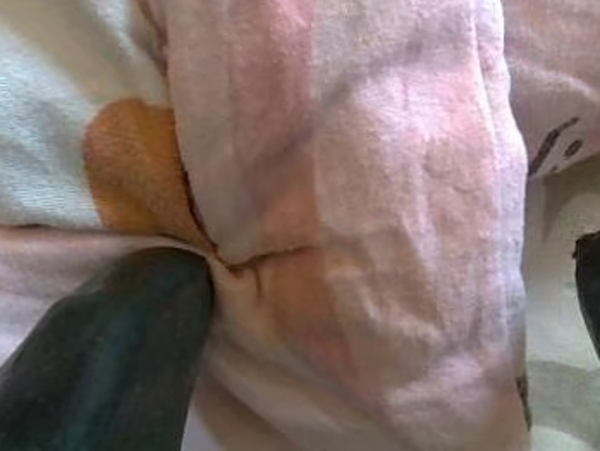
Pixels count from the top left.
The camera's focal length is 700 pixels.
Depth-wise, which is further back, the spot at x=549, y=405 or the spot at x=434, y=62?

The spot at x=549, y=405.

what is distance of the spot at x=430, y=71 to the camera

8.3 centimeters.

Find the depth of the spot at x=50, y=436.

6.0 centimeters.

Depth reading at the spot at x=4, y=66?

9.2 centimeters.

